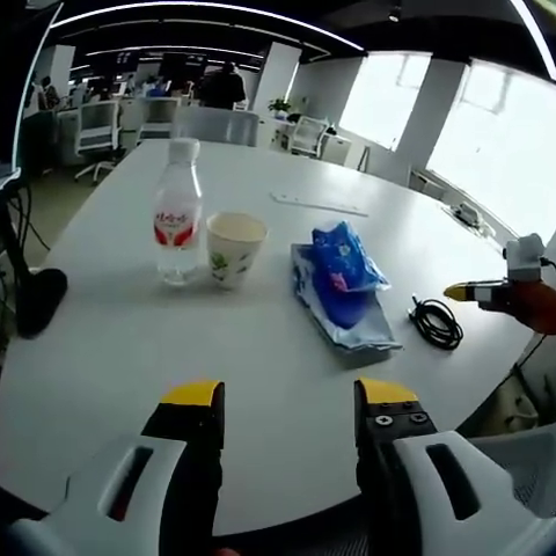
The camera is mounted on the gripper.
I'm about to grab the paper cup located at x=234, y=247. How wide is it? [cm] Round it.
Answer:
6 cm
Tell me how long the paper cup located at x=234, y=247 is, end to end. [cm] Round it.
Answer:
10 cm
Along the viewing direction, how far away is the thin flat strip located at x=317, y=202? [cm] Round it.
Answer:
64 cm
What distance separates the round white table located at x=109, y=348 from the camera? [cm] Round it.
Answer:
19 cm
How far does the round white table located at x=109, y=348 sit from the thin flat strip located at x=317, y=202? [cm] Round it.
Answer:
58 cm
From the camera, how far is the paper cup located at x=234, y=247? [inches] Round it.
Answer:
10 in
